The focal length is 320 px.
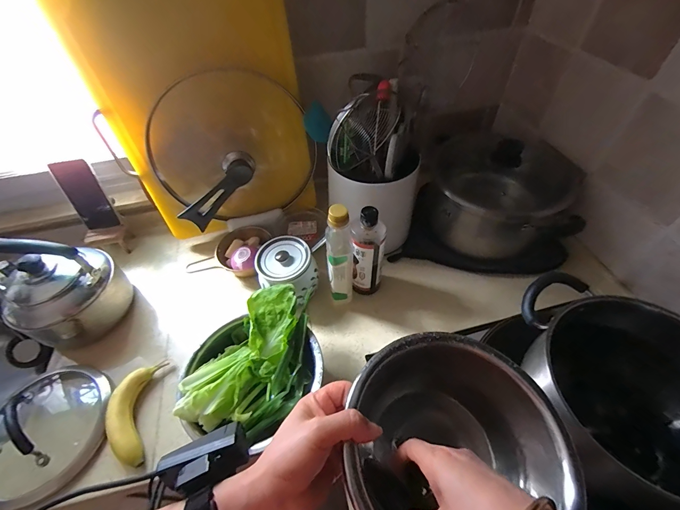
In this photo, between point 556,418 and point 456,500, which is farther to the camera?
point 556,418

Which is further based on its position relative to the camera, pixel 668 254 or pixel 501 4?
pixel 501 4

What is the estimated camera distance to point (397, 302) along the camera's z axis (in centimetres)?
65.8

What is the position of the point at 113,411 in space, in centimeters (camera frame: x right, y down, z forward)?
(-36.5, 25.3, 51.5)

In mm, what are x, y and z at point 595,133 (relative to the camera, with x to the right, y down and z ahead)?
(489, -232, 610)

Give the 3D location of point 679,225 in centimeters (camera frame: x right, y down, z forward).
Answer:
(54.1, -4.6, 50.6)

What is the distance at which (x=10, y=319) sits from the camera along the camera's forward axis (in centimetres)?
58.3

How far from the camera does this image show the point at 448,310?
0.63 metres

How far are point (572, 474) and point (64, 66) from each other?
702 millimetres

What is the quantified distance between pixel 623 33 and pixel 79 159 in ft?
3.44

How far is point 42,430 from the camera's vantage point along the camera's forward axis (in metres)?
0.52

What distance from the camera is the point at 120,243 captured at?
2.486 ft

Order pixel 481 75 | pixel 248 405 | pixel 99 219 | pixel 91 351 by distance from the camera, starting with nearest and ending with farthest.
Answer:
1. pixel 248 405
2. pixel 91 351
3. pixel 481 75
4. pixel 99 219

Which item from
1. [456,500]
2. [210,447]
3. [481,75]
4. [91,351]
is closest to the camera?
[456,500]

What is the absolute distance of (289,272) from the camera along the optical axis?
614mm

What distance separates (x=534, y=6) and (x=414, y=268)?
1.980ft

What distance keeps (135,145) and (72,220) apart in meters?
0.34

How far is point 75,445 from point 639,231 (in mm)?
1002

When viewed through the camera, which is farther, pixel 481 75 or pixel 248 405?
pixel 481 75

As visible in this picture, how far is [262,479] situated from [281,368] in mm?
254

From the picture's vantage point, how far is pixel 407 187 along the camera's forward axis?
0.66 metres

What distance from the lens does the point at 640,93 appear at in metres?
0.53

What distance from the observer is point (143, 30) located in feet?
1.82
